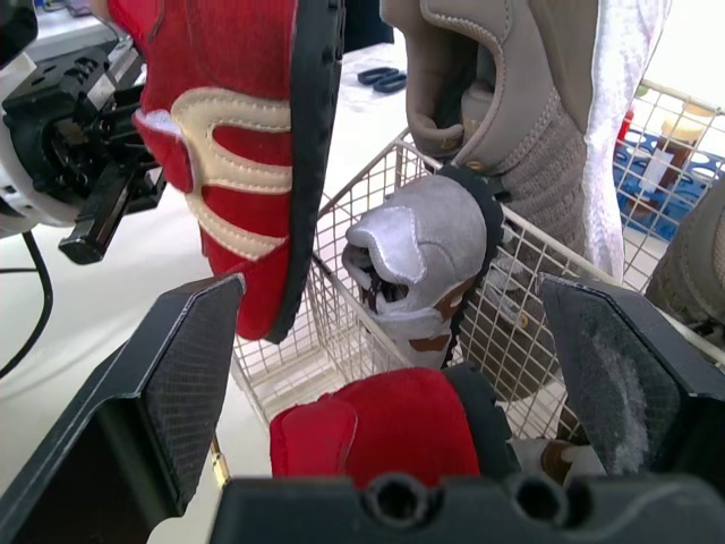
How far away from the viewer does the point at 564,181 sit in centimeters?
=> Approx. 19.9 cm.
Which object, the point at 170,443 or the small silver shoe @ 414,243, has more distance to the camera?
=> The small silver shoe @ 414,243.
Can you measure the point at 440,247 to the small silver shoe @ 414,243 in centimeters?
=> Approx. 1.3 cm.
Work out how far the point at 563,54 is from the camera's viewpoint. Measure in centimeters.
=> Approx. 17.2 cm.
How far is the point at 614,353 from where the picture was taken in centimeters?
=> Approx. 7.5 cm.
